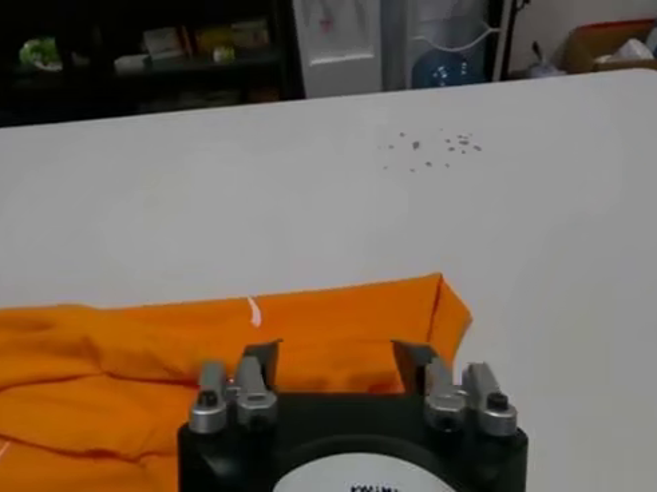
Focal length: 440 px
[request] Where in the image can you see the T-shirt?
[reply] (153, 349)
[request] Need depth of point (270, 242) from the camera. Answer in a sentence.
[reply] The distance from the camera to point (270, 242) is 428 mm.
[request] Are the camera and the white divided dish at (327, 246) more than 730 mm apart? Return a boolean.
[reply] I can't see the white divided dish here.
